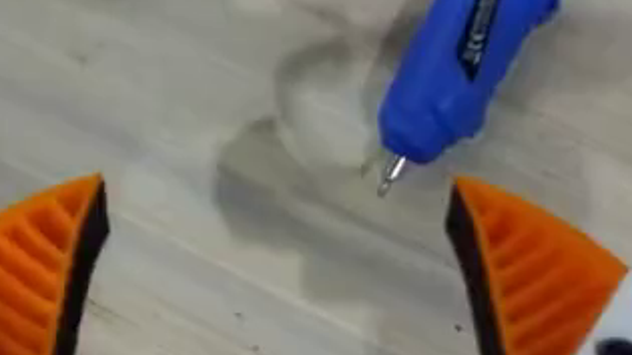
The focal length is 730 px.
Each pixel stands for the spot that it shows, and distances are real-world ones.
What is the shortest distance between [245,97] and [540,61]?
154mm

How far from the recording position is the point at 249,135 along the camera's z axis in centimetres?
39.6

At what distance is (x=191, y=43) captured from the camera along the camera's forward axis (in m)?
0.387

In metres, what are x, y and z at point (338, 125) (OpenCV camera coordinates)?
(0.011, -0.028, 0.394)

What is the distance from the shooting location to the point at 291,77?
1.277 ft

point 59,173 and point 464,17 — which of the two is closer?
point 464,17

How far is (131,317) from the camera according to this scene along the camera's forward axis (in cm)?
41.9

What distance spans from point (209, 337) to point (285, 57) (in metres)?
0.166

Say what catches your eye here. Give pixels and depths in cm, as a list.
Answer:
- screwdriver (488, 1): 33.8 cm

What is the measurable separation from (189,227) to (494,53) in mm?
186

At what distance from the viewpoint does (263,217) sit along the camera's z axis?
1.329ft

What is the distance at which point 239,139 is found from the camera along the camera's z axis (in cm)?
39.6

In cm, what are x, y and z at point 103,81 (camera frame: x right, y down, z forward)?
(-11.6, -5.3, 39.1)

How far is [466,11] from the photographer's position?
341mm

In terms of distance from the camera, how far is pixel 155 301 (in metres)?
0.416

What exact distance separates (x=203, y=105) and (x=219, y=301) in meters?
0.112

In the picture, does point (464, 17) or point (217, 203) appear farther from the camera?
point (217, 203)
